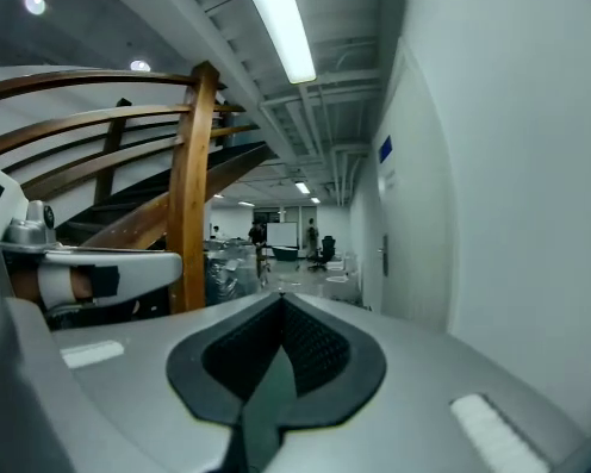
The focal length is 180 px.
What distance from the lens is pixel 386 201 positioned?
1.270 meters

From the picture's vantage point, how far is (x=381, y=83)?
98.8 cm

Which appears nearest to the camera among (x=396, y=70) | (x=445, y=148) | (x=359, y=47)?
(x=445, y=148)

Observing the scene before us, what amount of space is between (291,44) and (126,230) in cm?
128.2

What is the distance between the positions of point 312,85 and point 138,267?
155.5 centimetres

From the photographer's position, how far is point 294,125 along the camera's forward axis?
204.7 cm

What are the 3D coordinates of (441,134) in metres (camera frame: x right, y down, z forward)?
(0.542, -0.348, 0.487)

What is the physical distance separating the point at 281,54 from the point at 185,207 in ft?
3.367

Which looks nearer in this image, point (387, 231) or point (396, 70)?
point (396, 70)

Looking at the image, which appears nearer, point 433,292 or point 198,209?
point 433,292

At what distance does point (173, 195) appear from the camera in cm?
80.7

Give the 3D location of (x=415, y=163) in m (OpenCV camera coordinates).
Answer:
(0.597, -0.337, 0.751)

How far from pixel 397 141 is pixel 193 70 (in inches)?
55.45

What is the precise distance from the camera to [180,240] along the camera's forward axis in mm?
801

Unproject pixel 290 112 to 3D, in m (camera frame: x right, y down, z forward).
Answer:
(-0.037, -1.142, 1.414)

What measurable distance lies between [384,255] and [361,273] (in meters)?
2.274

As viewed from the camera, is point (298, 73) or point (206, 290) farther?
point (206, 290)

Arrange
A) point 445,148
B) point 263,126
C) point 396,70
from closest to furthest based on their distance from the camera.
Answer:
point 445,148 < point 396,70 < point 263,126

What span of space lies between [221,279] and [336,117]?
6.313 ft

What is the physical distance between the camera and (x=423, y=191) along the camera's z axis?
0.714 m

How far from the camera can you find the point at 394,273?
1.166 m

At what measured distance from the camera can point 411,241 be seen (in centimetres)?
89.0

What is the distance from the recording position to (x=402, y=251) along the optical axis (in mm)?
1033
